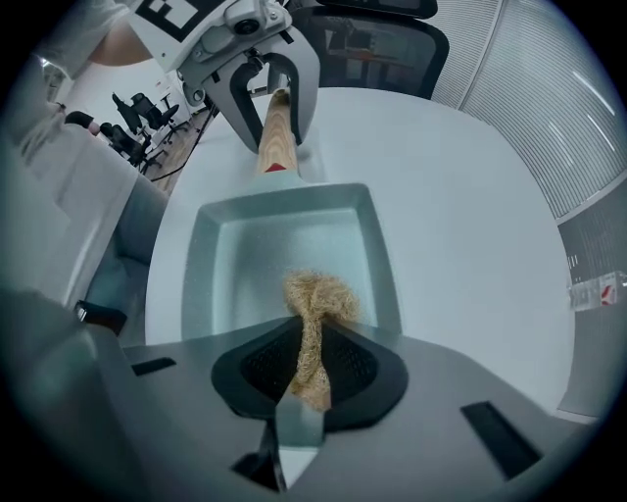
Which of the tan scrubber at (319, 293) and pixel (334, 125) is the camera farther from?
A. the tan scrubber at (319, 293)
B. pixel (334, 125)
B.
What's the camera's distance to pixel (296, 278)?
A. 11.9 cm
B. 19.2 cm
A.
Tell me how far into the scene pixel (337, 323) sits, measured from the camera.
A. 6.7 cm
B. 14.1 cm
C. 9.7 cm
C.
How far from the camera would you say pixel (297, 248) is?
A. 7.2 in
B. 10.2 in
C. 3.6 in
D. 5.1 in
D.
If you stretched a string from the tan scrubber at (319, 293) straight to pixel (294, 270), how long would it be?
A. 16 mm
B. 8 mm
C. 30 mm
C.
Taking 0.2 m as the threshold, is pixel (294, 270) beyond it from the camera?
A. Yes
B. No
B.
